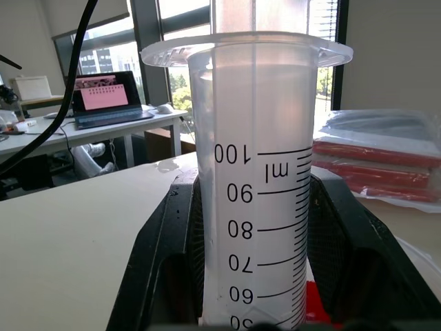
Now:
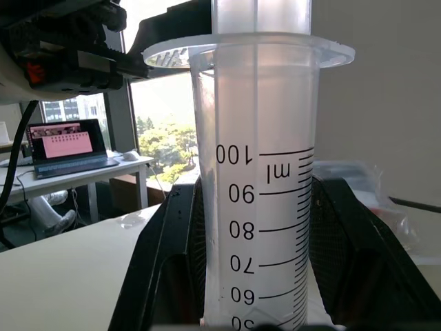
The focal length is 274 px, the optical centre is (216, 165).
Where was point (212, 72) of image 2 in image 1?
moved
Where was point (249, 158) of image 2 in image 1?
moved
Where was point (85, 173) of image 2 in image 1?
[122, 125]
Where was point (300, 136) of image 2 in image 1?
moved
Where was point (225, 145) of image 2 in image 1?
moved
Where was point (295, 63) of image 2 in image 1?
moved
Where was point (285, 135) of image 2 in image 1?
moved
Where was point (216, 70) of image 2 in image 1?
moved
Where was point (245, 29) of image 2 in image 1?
moved
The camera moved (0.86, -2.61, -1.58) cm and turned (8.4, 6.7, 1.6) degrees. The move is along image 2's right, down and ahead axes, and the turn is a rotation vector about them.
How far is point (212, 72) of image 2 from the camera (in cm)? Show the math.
In image 1: it moved, so can't triangulate
Depth by eye ≈ 7.0 cm
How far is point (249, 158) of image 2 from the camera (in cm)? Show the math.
In image 1: it moved, so can't triangulate
Depth by eye ≈ 7.0 cm
